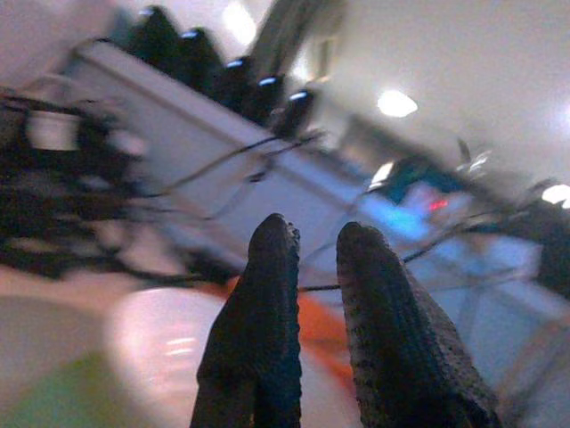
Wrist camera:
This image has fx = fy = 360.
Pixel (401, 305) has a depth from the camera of 65 mm.
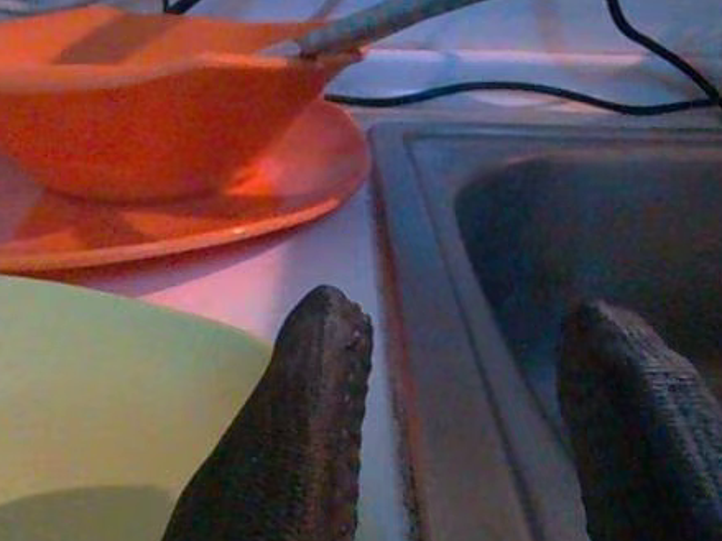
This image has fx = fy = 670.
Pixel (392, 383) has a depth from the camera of 171 mm.
